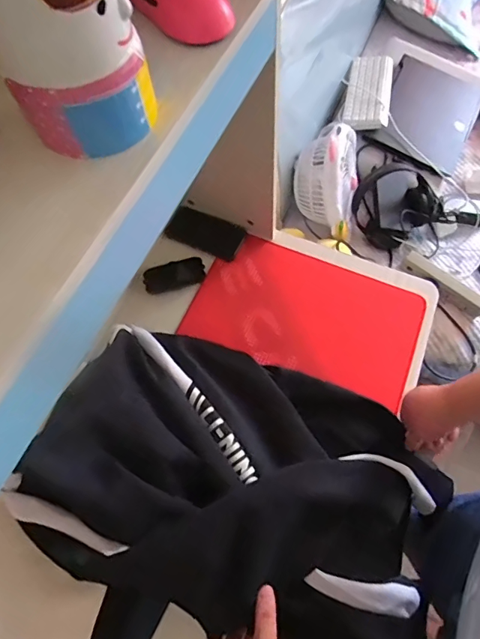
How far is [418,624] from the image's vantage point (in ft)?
2.154

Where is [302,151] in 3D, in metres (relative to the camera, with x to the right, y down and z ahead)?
(0.148, -0.397, 0.980)

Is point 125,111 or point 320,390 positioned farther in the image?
point 320,390

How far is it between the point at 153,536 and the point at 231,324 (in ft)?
1.115

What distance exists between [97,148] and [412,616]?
0.726 meters

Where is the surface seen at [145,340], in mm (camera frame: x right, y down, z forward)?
(-151, 31, 724)

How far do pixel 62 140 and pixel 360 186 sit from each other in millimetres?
869

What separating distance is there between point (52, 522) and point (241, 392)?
28.8cm

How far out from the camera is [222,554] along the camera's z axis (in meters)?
0.575

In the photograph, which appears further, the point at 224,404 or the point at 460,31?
the point at 460,31

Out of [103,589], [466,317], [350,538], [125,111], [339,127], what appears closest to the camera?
[125,111]

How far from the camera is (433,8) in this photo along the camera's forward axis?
4.696 ft

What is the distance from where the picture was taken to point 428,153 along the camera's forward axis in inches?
47.07

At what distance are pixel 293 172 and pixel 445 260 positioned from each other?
448 millimetres

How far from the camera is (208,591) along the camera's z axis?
566mm

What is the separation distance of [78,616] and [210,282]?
1.632 ft

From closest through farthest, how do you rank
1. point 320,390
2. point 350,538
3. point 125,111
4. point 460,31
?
point 125,111 → point 350,538 → point 320,390 → point 460,31

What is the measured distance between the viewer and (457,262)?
106.7 centimetres

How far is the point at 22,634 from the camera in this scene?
52.6 centimetres

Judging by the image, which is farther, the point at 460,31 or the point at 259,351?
the point at 460,31

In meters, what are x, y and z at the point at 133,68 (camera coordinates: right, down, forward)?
(-0.072, -0.171, 0.283)

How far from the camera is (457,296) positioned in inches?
39.60

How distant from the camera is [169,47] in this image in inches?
14.20
